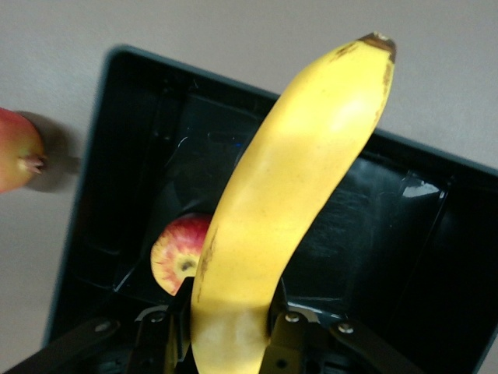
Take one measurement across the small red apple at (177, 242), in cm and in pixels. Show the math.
Actual size ≈ 6.4 cm
Edges: (164, 290), (186, 215)
Size in pixels = √((186 − 164)² + (290 − 215)²) = 78 px
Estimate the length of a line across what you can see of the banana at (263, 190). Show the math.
Actual size ≈ 3.6 cm
Edges: (231, 175), (316, 216)
Size in pixels = √((316 − 231)² + (216 − 175)²) = 94 px
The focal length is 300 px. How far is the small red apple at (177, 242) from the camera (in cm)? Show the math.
Distance = focal length × actual size ÷ size in pixels = 300 × 6.4 ÷ 78 = 24.6 cm
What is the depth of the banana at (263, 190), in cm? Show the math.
Distance = focal length × actual size ÷ size in pixels = 300 × 3.6 ÷ 94 = 11.5 cm
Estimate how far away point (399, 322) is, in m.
0.318
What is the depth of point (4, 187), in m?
0.250
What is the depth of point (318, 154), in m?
0.103
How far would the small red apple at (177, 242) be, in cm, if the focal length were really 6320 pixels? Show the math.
Distance = focal length × actual size ÷ size in pixels = 6320 × 6.4 ÷ 78 = 518.6 cm
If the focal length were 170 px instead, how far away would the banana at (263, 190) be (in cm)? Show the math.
Distance = focal length × actual size ÷ size in pixels = 170 × 3.6 ÷ 94 = 6.5 cm
